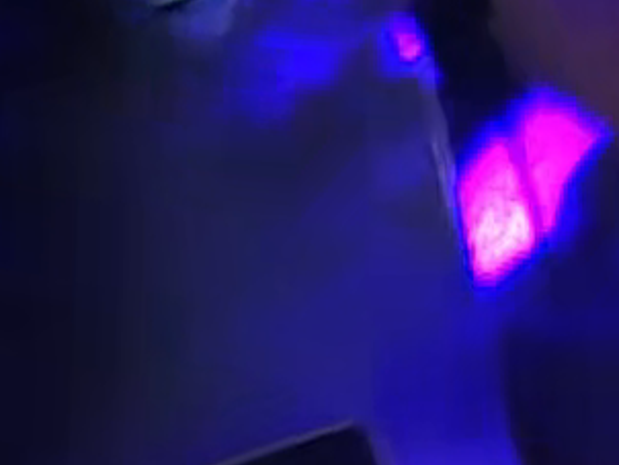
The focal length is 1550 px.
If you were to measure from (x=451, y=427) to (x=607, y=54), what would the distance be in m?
0.495

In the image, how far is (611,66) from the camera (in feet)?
2.450

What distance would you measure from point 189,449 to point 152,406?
43mm

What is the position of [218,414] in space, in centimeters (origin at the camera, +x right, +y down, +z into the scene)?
(-6.5, 13.2, 112.9)

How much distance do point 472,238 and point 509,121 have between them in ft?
0.345

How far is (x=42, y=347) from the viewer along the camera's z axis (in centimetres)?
107.2

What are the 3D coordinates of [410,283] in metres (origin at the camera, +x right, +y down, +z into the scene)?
(0.072, 0.037, 1.104)

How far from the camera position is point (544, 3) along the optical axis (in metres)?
0.706

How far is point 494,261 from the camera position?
110.3 cm

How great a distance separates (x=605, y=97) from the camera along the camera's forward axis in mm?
768

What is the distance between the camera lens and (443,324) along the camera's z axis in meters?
1.124

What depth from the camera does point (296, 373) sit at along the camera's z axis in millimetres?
1128

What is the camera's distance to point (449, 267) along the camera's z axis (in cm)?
110.2

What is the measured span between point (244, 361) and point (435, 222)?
17.0 centimetres

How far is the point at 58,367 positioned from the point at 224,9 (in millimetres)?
293

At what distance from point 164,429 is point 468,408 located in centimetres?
22.8

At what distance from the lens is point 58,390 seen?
3.543 ft

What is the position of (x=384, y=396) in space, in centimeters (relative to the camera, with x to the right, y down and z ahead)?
(5.5, 12.1, 113.8)
